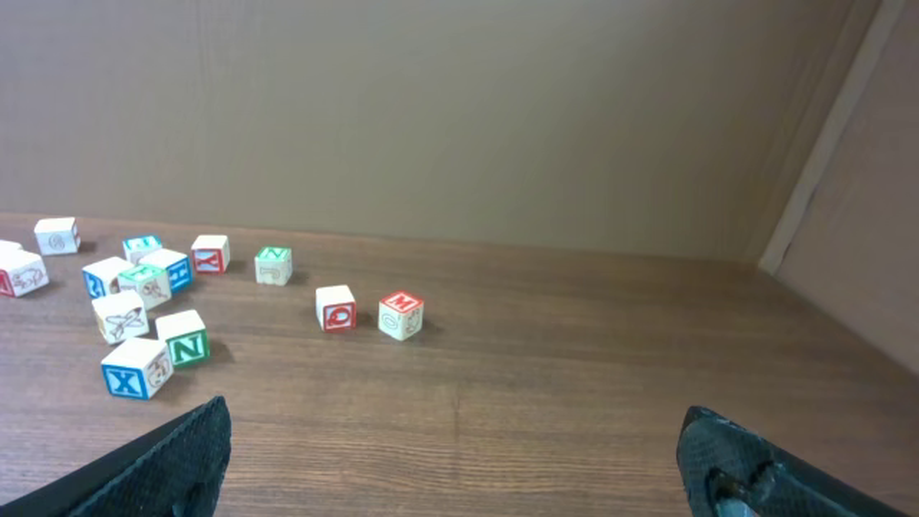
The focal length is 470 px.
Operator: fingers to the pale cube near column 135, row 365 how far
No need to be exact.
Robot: 32 centimeters in a straight line.
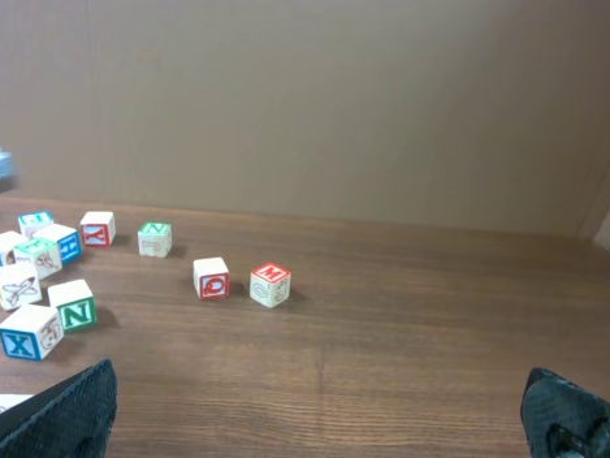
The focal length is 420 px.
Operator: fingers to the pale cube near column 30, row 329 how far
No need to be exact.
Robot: 32 centimeters in a straight line.
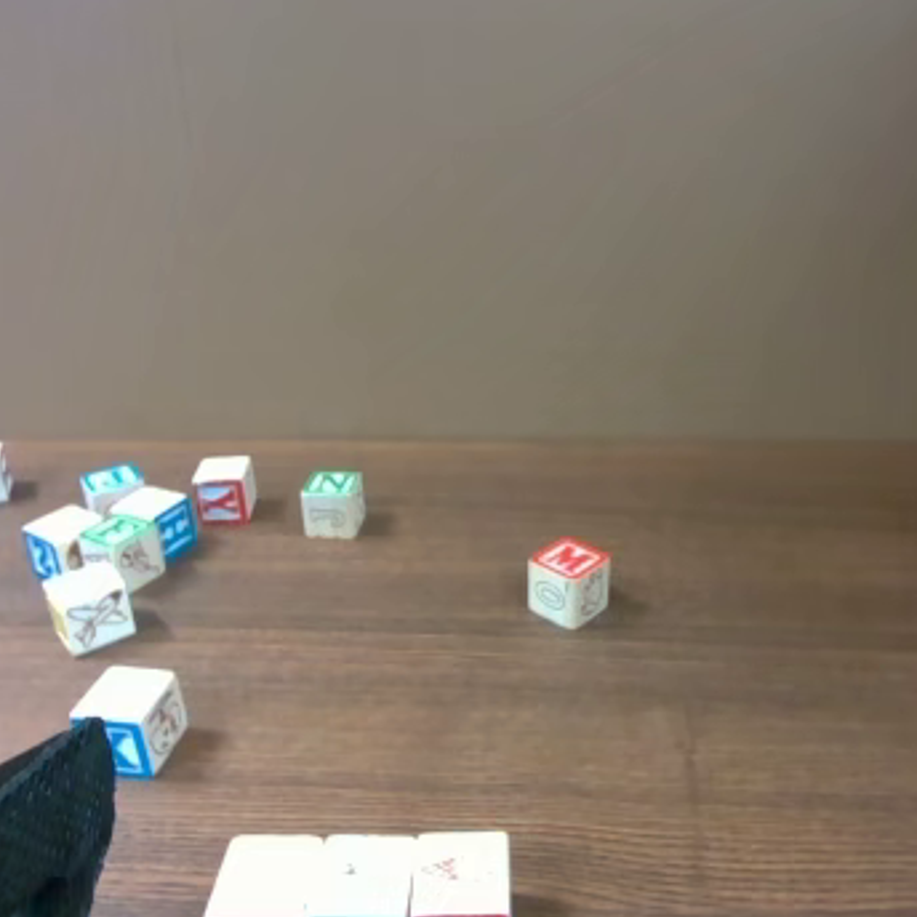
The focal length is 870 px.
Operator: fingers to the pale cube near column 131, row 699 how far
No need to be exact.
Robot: 30 centimeters in a straight line.
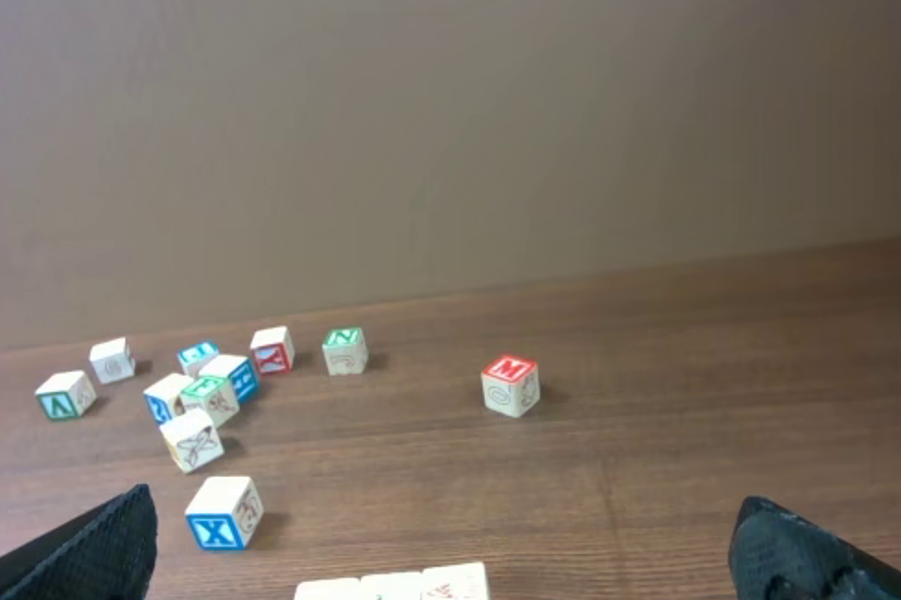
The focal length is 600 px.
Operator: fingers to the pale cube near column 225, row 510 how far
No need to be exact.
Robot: 28 centimeters in a straight line.
